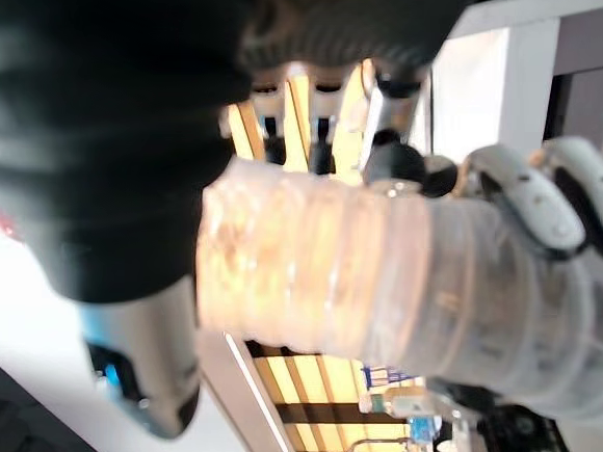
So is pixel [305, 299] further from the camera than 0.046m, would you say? yes
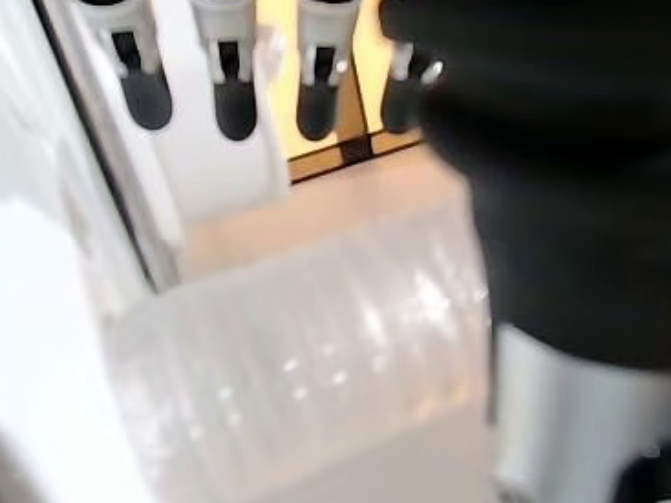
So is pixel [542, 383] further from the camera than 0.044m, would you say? yes
